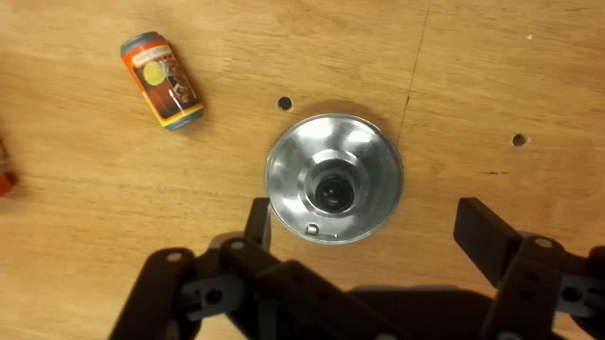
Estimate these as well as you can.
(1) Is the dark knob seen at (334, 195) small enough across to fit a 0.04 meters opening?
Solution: Yes.
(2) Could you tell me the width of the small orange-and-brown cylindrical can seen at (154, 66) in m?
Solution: 0.028 meters.
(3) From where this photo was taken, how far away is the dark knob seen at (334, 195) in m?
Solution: 0.222 meters.
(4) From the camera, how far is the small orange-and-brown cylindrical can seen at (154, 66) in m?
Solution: 0.203 meters.
